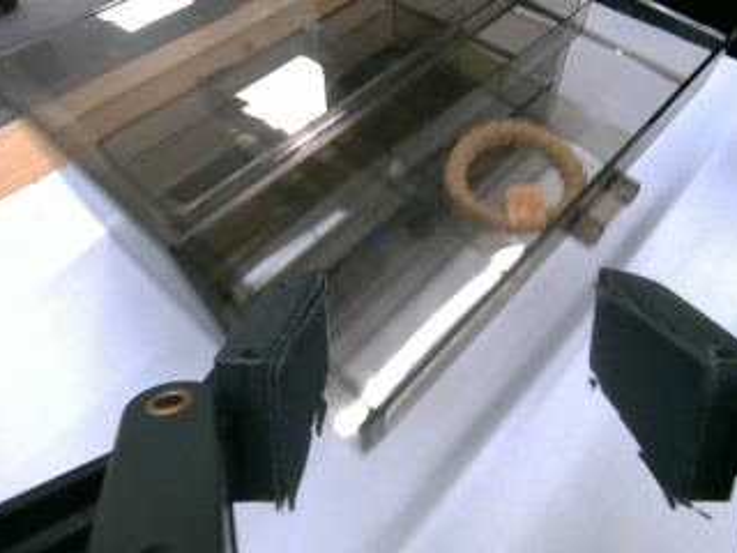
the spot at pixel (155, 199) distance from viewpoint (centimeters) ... 15.2
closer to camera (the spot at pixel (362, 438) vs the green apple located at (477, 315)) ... Not found.
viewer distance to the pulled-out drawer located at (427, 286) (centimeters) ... 25.4
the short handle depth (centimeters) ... 17.0
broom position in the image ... Not in frame.
